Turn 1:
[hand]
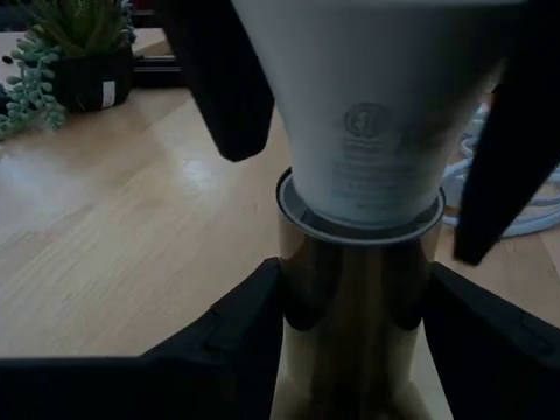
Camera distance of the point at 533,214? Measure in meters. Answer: Looks like 0.185 m.
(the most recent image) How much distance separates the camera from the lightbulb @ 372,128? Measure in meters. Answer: Roughly 0.058 m.
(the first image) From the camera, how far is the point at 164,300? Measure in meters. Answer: The camera is 0.168 m from the point at 164,300.
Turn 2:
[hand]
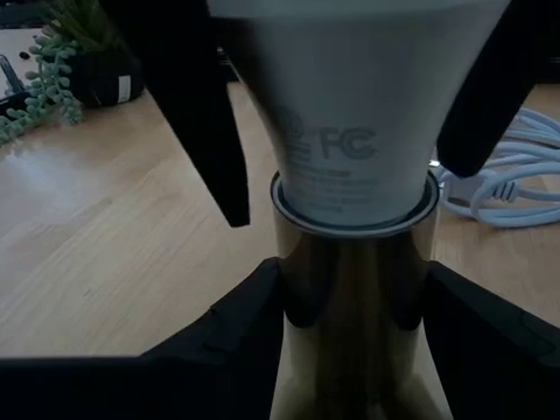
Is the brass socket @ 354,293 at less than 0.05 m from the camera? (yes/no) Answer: No.
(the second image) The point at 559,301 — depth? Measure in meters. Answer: Roughly 0.140 m from the viewpoint.
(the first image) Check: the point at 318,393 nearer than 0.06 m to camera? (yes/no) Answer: No.
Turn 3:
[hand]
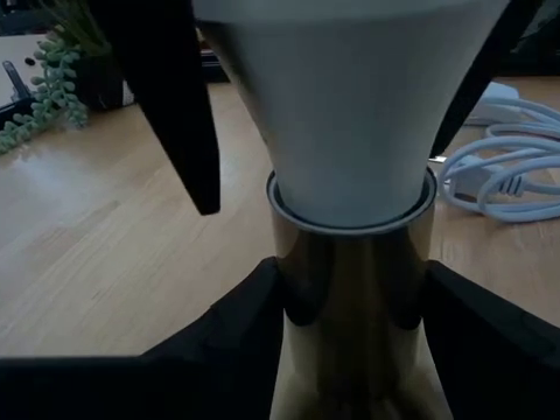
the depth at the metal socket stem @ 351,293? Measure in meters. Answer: That's 0.085 m.
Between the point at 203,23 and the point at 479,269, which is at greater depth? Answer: Farther: the point at 479,269
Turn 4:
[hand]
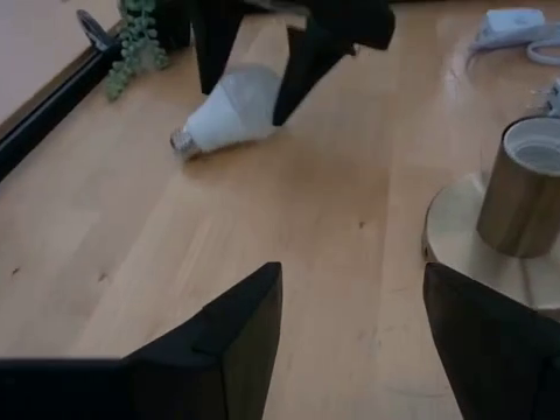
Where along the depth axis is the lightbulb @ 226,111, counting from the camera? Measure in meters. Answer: About 0.305 m.
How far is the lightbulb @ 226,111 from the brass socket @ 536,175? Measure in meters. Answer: The distance is about 0.225 m.
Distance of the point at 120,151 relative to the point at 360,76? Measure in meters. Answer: Around 0.233 m, point to point.
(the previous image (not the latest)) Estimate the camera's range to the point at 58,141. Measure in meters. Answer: Close to 0.360 m.
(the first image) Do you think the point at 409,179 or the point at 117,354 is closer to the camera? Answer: Going with the point at 409,179.
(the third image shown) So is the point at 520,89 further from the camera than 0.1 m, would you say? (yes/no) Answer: Yes.
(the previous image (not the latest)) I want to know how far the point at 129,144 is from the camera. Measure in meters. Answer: It's about 0.332 m away.
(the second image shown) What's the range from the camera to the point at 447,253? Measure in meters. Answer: Depth: 0.171 m.
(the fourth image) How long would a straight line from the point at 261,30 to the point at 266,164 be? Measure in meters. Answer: They're about 0.254 m apart.
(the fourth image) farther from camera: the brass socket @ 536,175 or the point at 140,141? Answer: That would be the point at 140,141.
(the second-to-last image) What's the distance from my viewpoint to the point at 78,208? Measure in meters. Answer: Roughly 0.252 m from the viewpoint.
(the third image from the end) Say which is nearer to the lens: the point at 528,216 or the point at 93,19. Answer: The point at 528,216 is in front.
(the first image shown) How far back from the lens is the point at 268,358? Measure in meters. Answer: Estimated at 0.082 m.
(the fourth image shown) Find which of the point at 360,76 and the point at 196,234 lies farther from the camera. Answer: Looks like the point at 360,76.
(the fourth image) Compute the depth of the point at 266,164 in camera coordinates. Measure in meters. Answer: The depth is 0.301 m.
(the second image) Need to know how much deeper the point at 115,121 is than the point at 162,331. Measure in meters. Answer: Estimated 0.218 m.
